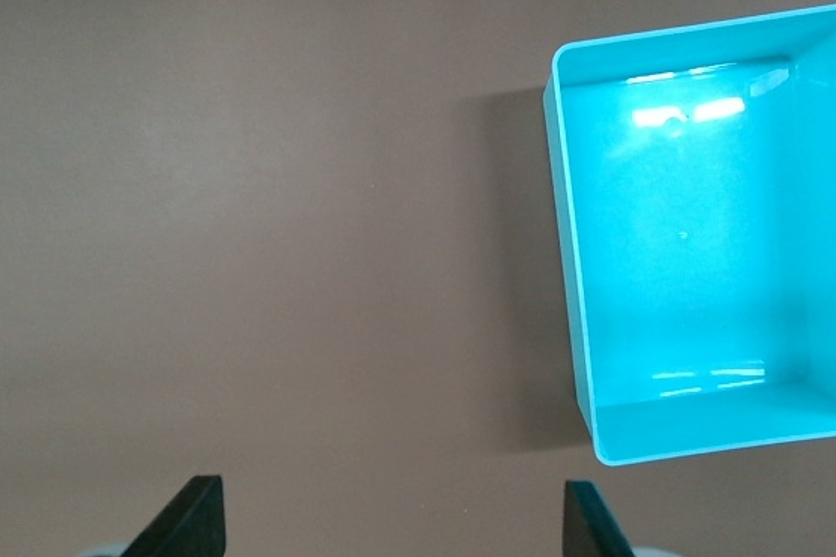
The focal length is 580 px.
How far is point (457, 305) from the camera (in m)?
0.538
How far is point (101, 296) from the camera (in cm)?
54.0
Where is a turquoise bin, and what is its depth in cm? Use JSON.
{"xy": [722, 150], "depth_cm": 51.7}
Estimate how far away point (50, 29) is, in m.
0.511
